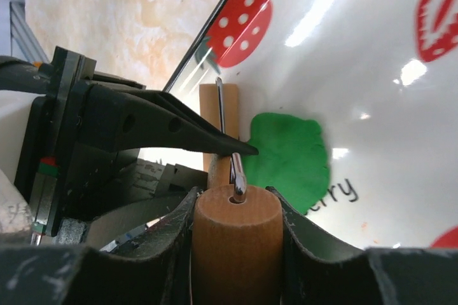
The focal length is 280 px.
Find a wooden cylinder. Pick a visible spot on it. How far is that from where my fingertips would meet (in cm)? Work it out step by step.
Where the fingertips would meet: at (239, 192), depth ~ 14.9 cm
Wooden cylinder: at (237, 230), depth ~ 8.2 cm
Ahead = object depth - fingertip depth = 8.2 - 14.9 = -6.7 cm
Right of the fingertips ~ 0.1 cm
Down from the fingertips ~ 0.2 cm
Straight-line distance = sqrt(ahead**2 + right**2 + down**2) = sqrt((-6.7)**2 + 0.1**2 + 0.2**2) = 6.7 cm
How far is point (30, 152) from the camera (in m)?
0.10
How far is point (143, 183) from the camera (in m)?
0.16
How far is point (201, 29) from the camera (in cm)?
22.8
